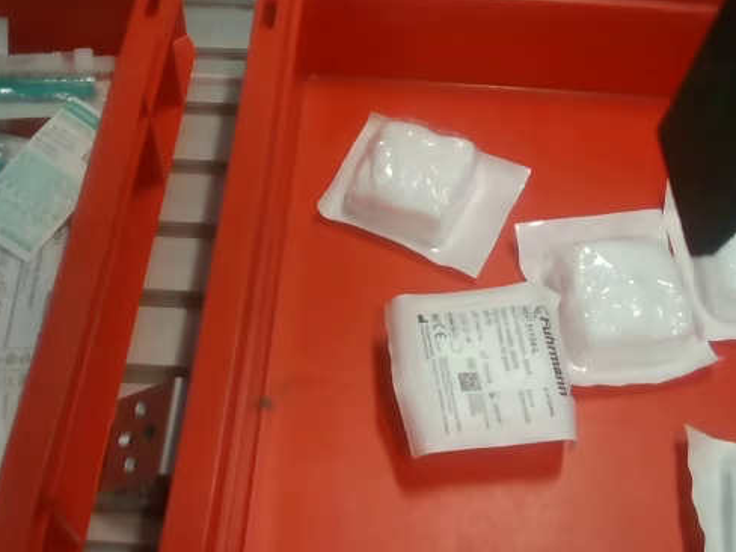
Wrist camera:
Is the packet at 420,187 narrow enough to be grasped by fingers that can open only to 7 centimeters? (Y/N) Y.
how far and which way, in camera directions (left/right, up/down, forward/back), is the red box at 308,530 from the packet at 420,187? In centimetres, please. 5.4 left; 14.4 down; 5.5 back
